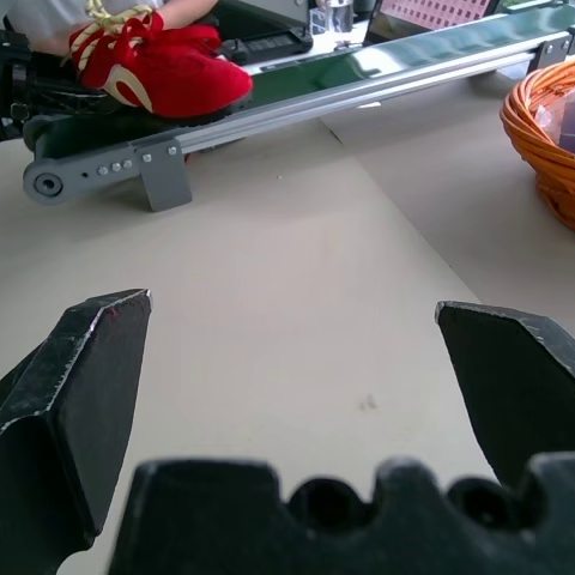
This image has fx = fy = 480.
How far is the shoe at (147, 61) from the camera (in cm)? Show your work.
Actual size ≈ 14.7 cm
Edges: (70, 41), (251, 89)
Size in the image = √((251 - 70)² + (89 - 41)²) = 187 px
Distance from the camera = focal length · actual size / size in the image = 480 · 14.7 / 187 = 37.7 cm
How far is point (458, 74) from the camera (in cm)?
45.8
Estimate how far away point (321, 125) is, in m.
0.54
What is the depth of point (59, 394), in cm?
6.0
